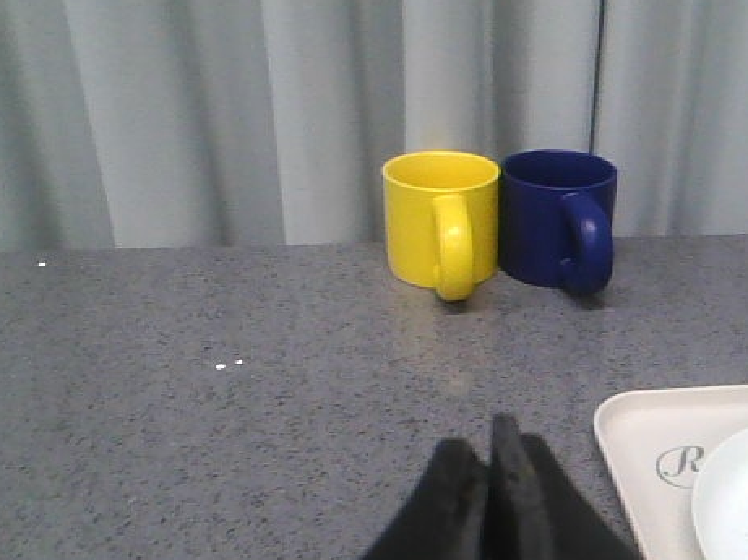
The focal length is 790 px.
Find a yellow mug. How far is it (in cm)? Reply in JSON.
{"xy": [440, 190], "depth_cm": 56.2}
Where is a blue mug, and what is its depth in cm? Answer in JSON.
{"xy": [555, 190], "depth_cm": 56.6}
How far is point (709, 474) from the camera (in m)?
0.40
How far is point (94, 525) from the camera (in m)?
0.38
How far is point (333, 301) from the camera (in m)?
0.58
